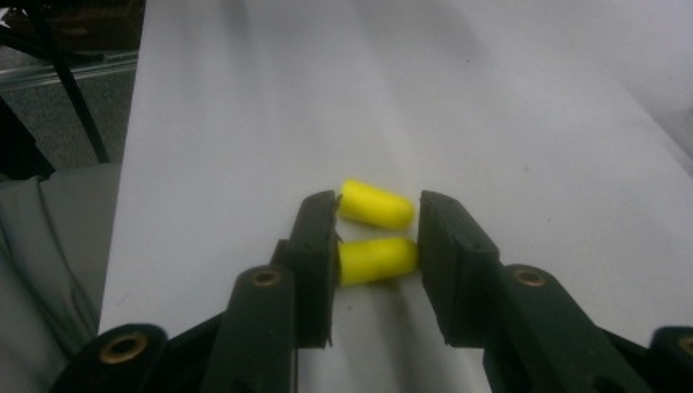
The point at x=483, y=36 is 0.0 cm above the work surface.
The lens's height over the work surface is 10.6 cm.
